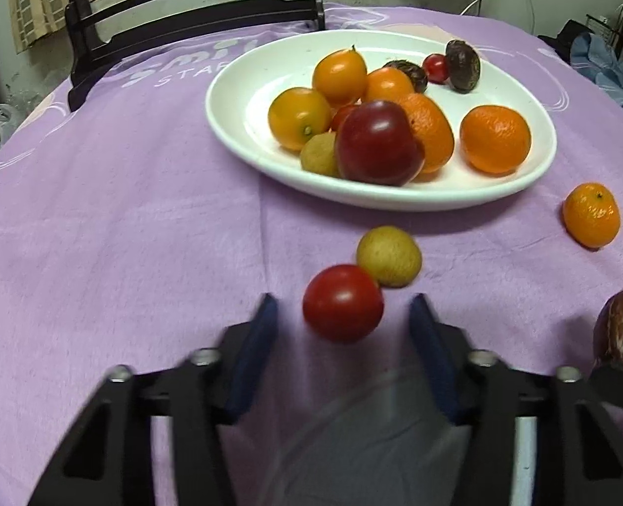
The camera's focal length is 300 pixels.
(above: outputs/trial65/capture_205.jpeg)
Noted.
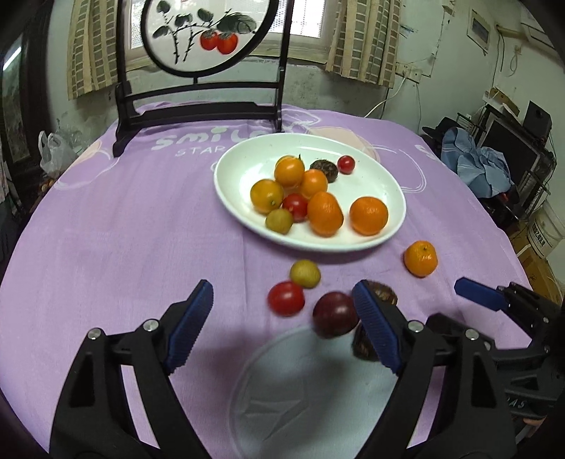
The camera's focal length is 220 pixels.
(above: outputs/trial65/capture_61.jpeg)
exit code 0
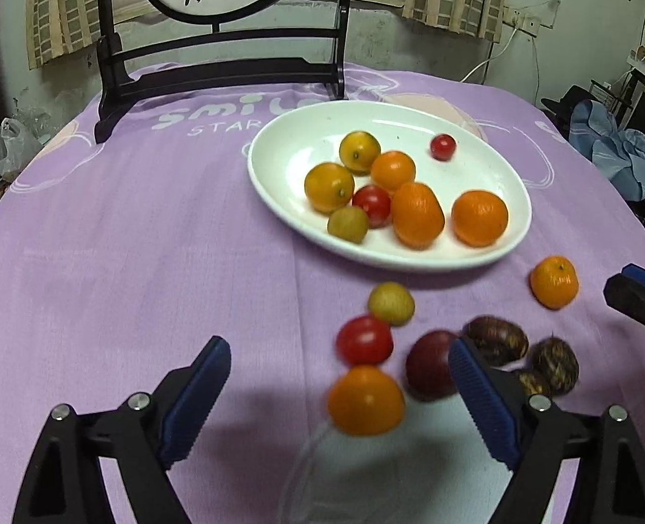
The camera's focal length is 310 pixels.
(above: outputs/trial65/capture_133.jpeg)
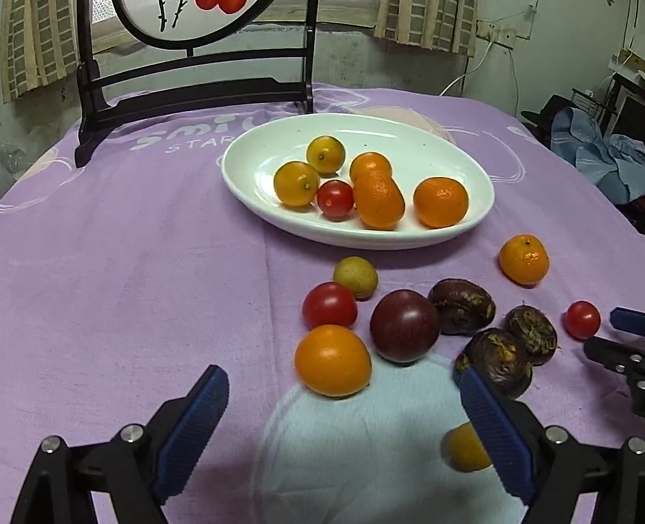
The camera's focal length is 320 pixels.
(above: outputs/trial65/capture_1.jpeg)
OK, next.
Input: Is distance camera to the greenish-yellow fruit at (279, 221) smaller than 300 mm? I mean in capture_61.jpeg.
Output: yes
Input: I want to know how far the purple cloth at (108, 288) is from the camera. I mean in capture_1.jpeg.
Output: 193 mm
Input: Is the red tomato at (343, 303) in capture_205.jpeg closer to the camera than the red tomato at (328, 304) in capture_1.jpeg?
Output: yes
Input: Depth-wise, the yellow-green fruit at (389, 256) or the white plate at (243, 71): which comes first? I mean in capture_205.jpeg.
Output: the yellow-green fruit
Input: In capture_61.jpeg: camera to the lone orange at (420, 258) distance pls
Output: 203 mm
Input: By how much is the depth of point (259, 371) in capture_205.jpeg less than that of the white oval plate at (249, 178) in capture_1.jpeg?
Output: 192 mm
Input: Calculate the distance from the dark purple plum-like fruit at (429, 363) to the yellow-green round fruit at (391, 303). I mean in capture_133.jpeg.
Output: 43 mm
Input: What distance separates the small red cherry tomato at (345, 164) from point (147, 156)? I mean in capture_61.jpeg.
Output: 336 mm
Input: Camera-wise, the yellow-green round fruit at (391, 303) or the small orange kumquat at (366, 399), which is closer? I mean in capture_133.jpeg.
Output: the small orange kumquat
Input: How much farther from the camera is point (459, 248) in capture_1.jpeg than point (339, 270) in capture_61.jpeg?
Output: 35 mm
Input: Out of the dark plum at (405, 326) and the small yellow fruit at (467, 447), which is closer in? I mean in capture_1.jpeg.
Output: the small yellow fruit
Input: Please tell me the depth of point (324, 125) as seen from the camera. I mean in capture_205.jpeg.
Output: 154 mm
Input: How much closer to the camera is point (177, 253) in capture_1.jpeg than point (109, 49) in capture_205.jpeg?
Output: 62 mm
